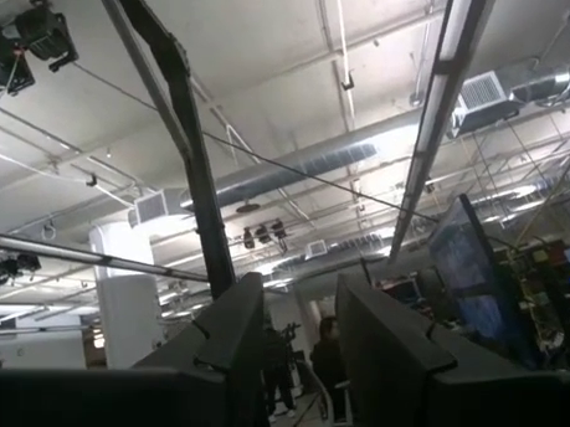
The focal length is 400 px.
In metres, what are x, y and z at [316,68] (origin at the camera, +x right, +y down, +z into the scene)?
(0.230, -1.096, 3.069)

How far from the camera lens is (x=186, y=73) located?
0.755m

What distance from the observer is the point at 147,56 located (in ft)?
2.201

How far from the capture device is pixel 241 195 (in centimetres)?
368.2

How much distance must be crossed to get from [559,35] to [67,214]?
4.765 metres

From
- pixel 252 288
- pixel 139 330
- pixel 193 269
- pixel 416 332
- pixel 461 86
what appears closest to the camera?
pixel 416 332

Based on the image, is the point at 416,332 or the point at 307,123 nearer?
the point at 416,332

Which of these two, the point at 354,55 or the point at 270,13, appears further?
the point at 354,55

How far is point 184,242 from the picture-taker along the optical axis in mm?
4982

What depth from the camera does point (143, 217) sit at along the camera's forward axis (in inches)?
152.13

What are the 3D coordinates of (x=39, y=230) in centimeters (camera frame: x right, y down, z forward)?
(-259.4, 17.7, 405.7)

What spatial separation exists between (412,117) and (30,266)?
4529 mm

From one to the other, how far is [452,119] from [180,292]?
3.782 m

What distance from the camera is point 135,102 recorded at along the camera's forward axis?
287.6 centimetres

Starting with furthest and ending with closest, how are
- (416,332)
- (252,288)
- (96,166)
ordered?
(96,166) > (252,288) > (416,332)

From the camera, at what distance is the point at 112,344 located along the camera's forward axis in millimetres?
3987

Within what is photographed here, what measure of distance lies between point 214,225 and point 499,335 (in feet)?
2.492

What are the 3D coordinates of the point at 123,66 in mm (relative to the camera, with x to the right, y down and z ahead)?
(-1043, -948, 2528)

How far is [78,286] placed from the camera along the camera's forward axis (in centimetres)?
537.3

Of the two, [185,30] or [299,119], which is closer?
[185,30]

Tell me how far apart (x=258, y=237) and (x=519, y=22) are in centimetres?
349.6

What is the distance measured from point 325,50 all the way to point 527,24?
1.610 m

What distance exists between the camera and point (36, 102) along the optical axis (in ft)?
8.577
